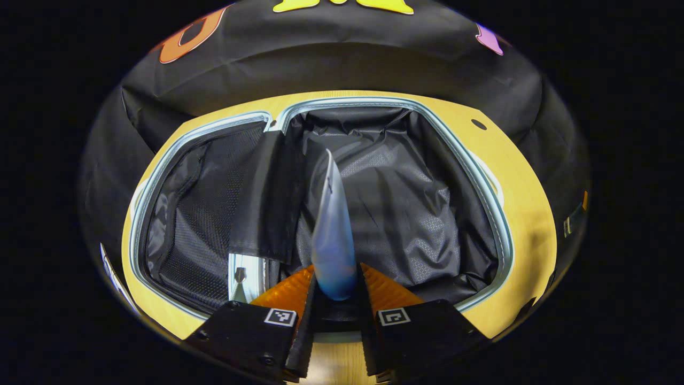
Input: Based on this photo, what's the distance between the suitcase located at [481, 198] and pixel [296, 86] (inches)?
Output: 18.4 inches
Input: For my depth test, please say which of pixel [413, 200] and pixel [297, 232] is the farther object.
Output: Pixel [413, 200]
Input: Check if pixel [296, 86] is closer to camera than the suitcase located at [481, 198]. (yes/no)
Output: No
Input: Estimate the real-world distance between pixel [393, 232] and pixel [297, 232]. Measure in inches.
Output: 3.8 inches
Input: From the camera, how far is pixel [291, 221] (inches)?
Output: 5.9 inches
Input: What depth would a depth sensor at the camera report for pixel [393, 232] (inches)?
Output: 6.4 inches
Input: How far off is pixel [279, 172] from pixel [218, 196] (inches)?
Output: 3.6 inches
